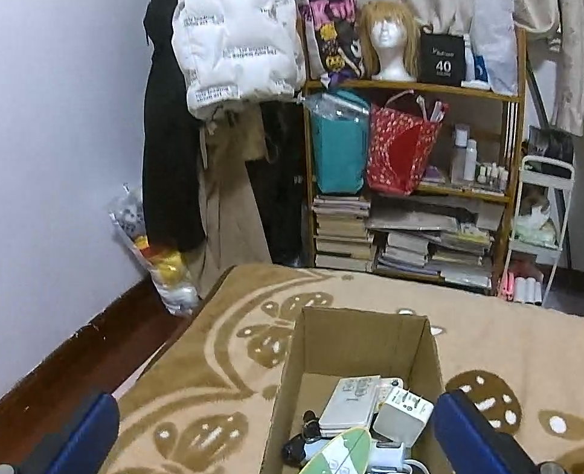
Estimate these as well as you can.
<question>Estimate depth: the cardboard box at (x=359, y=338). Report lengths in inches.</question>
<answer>Its depth is about 16.2 inches.</answer>
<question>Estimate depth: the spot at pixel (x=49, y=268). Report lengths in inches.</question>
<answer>Its depth is about 39.0 inches.</answer>
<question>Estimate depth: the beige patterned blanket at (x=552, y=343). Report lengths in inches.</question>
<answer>Its depth is about 18.6 inches.</answer>
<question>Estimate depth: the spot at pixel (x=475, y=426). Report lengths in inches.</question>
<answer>Its depth is about 3.1 inches.</answer>
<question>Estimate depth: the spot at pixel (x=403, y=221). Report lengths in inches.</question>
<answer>Its depth is about 48.9 inches.</answer>
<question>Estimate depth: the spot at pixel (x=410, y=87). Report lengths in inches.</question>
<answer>Its depth is about 40.7 inches.</answer>
